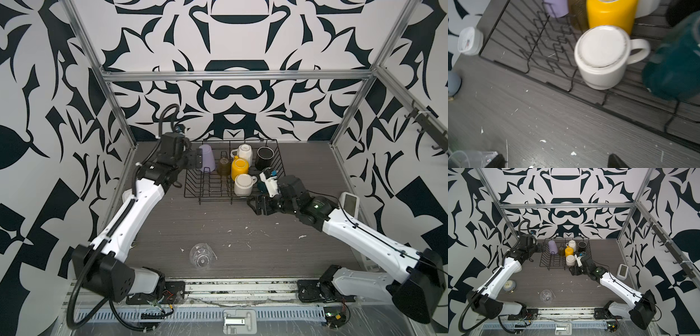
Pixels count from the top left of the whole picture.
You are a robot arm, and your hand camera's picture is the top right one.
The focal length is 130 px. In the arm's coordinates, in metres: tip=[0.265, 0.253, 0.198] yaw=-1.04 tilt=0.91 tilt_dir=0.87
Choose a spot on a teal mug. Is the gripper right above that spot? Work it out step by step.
Teal mug: pixel (688, 56)
Where the gripper would land: (591, 147)
Error right in the image ≈ 0.127 m
Error up in the image ≈ 0.089 m
Image right, in the arm's axes = (cos(yaw), sin(yaw)) = (cos(-1.04), sin(-1.04)) = (0.506, -0.862)
Image up, in the arm's axes = (-sin(yaw), cos(yaw)) = (0.862, 0.506)
Move = error right * image right + error up * image up = 0.127 * (0.506, -0.862) + 0.089 * (0.862, 0.506) = (0.141, -0.064) m
Goal = tip + move = (0.265, 0.253) + (0.141, -0.064) = (0.406, 0.189) m
Distance to move = sqrt(0.141^2 + (-0.064)^2) = 0.155 m
Lined up (within 0.02 m)? 0.155 >= 0.02, so no
